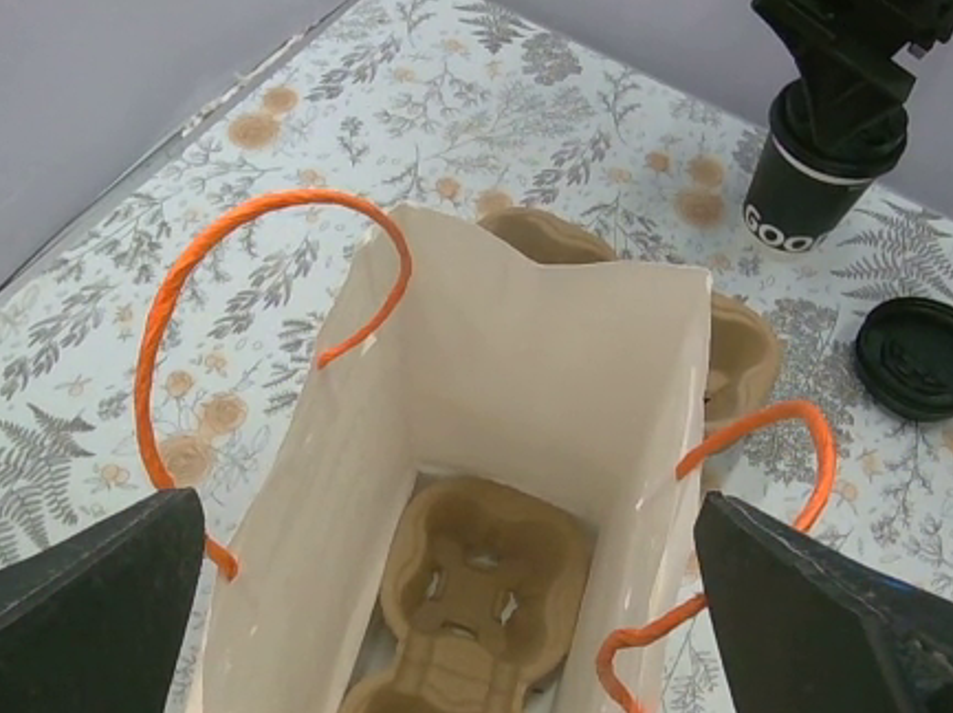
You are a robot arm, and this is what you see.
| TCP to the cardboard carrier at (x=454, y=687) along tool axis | 3.5in |
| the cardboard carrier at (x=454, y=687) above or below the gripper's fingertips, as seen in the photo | below |
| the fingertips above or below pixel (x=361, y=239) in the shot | below |
